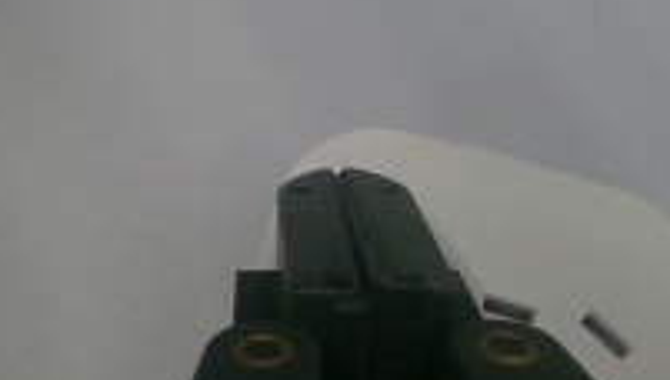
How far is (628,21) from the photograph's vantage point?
17.4cm

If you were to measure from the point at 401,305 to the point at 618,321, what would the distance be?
5.3 cm

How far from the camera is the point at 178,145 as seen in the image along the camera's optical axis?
0.157 m

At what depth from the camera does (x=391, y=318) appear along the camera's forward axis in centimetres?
7.5

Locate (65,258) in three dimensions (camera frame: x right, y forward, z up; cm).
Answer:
(-5.6, 14.6, -1.4)

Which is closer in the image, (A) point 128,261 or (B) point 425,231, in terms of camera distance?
(B) point 425,231

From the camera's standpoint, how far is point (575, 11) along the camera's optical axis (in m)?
0.175

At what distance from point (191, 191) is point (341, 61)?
0.046 meters

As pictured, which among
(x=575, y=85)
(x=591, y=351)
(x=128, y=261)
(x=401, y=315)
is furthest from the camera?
(x=575, y=85)

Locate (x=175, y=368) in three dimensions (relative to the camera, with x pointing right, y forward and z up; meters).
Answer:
(-0.031, 0.139, -0.035)

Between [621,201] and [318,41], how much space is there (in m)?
0.078

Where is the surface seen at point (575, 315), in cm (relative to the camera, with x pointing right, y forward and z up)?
(3.6, 11.3, -1.9)

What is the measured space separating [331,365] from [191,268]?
0.253 ft

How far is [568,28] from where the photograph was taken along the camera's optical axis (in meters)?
0.173

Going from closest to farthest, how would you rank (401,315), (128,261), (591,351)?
1. (401,315)
2. (591,351)
3. (128,261)

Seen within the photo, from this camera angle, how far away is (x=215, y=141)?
0.158 meters

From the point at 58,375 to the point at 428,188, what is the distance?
80mm

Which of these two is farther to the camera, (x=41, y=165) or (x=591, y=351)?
(x=41, y=165)

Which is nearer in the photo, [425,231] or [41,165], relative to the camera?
[425,231]

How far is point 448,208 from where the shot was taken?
11.9 centimetres

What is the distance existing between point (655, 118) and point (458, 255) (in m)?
0.074

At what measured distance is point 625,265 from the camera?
117 millimetres

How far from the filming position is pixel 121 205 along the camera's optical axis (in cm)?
15.1
